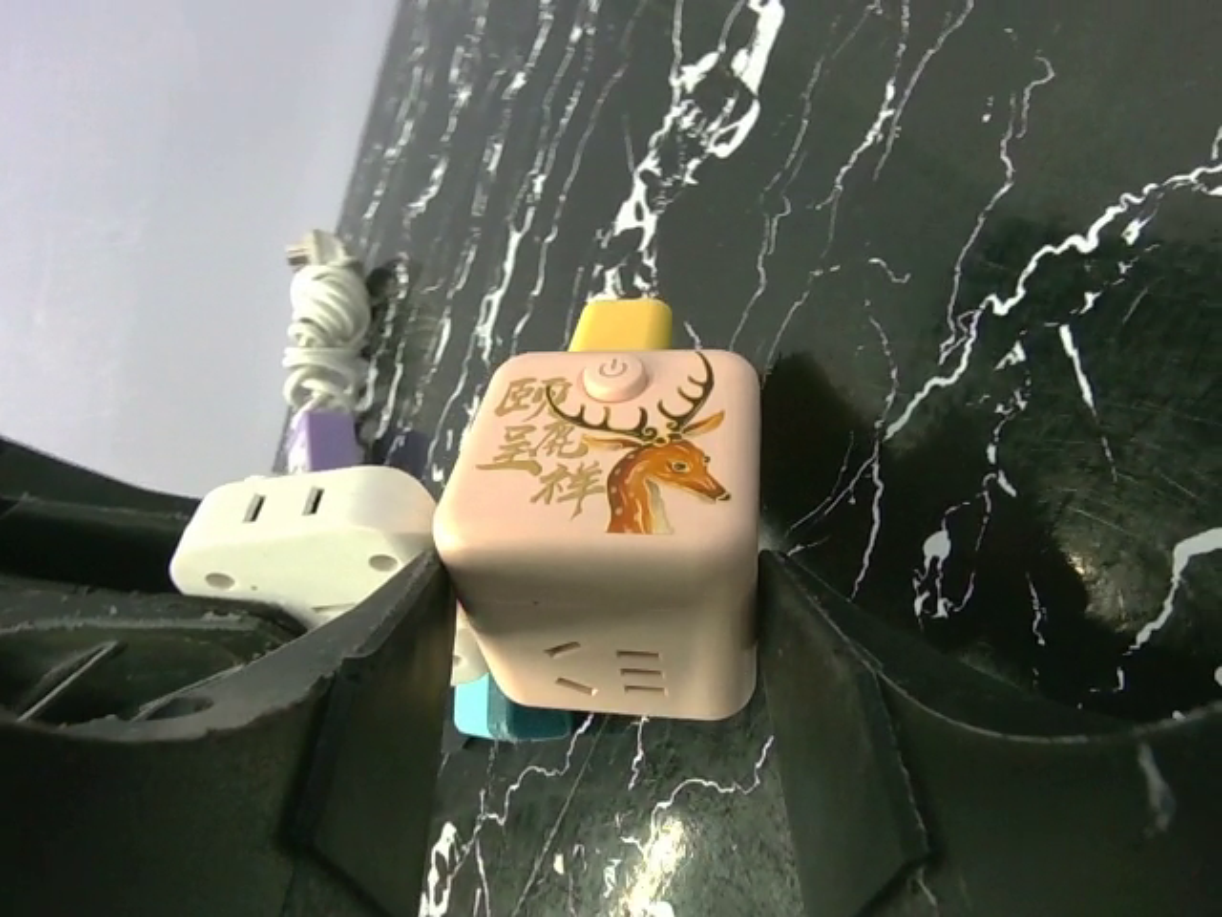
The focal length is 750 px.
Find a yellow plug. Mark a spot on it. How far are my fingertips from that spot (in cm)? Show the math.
Where the fingertips would meet: pixel (609, 564), depth ~ 14.9 cm
Yellow plug: pixel (613, 323), depth ~ 18.9 cm
Ahead = object depth - fingertip depth = 18.9 - 14.9 = 4.0 cm
Right of the fingertips ~ 0.1 cm
Down from the fingertips ~ -5.5 cm
Straight-line distance = sqrt(ahead**2 + right**2 + down**2) = sqrt(4.0**2 + 0.1**2 + (-5.5)**2) = 6.8 cm
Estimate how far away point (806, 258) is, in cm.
20.1
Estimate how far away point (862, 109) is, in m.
0.193
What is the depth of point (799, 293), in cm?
20.2
